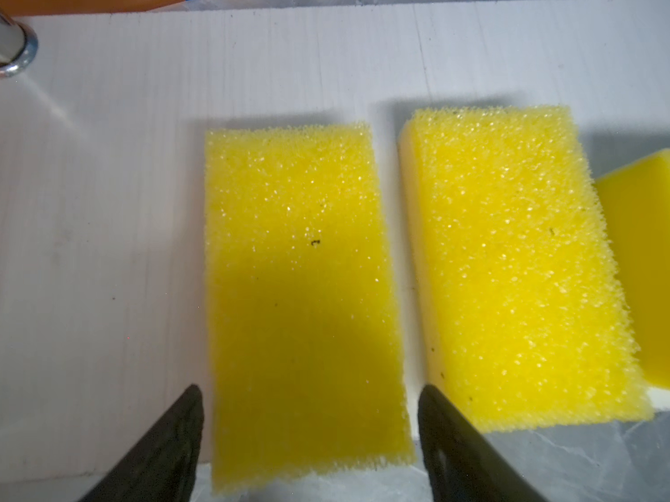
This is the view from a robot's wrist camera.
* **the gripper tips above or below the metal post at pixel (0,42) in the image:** Below
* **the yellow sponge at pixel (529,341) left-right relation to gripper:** Right
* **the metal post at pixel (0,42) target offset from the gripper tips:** Left: 144 millimetres; up: 100 millimetres; forward: 103 millimetres
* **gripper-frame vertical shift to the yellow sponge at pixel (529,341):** Up: 8 millimetres
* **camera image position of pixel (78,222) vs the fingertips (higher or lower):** Higher
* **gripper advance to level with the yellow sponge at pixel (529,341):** 17 millimetres
